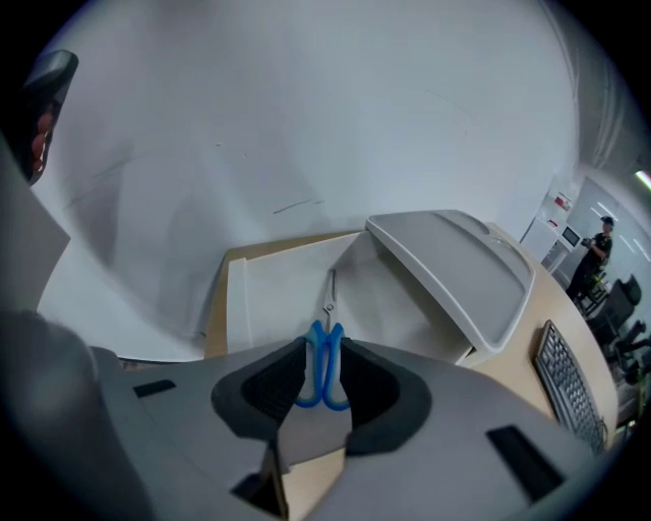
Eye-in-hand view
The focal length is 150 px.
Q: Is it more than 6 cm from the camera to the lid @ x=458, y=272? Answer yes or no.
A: Yes
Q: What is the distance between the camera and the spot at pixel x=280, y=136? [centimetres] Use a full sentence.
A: From where the picture was taken, the spot at pixel x=280, y=136 is about 18.6 cm away.
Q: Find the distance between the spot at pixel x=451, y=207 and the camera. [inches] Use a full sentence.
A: The z-distance from the camera to the spot at pixel x=451, y=207 is 14.0 in.
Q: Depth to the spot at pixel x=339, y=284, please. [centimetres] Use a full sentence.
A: The depth of the spot at pixel x=339, y=284 is 19.4 cm.
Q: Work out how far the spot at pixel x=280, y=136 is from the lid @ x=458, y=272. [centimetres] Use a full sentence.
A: A straight line from the spot at pixel x=280, y=136 to the lid @ x=458, y=272 would be 28.3 cm long.
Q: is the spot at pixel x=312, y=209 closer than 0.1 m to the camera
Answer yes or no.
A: No
